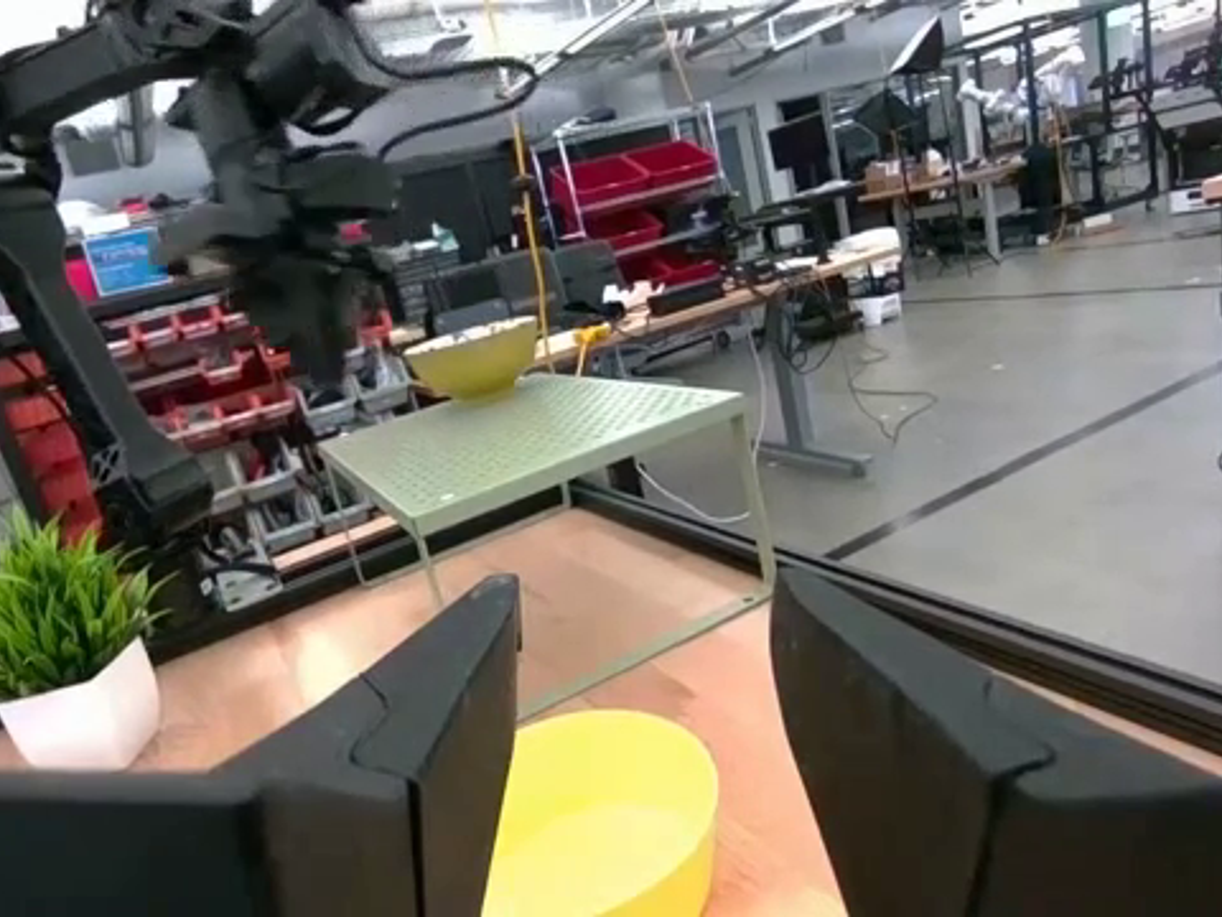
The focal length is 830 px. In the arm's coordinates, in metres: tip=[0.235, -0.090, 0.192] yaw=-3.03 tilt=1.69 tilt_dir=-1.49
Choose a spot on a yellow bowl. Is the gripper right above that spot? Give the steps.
Yellow bowl: at (602, 813)
Going straight down, the gripper lands: below the image
Gap right in the image ≈ -0.042 m
Gap up in the image ≈ 0.216 m
Image right, in the arm's axes = (cos(yaw), sin(yaw)) = (cos(-3.03), sin(-3.03)) = (-0.994, -0.111)
Image up, in the arm's axes = (-sin(yaw), cos(yaw)) = (0.111, -0.994)
Move = gap right × image right + gap up × image up = -0.042 × (-0.994, -0.111) + 0.216 × (0.111, -0.994) = (0.066, -0.210) m
Target = tip + move = (0.235, -0.090) + (0.066, -0.210) = (0.301, -0.300) m
Distance to move = √(0.066² + (-0.210)²) = 0.220 m
Lined up (within 0.02 m)? 0.220 ≥ 0.02, so no
